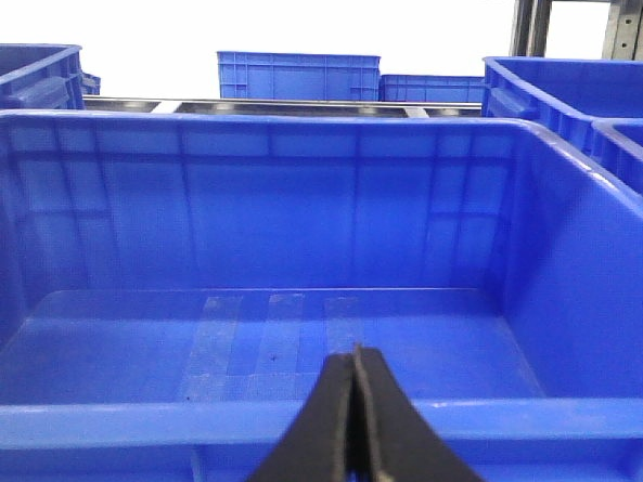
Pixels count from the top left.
[request] my fingertips and the empty box seen at [326, 324], less than 60 centimetres apart?
[reply] yep
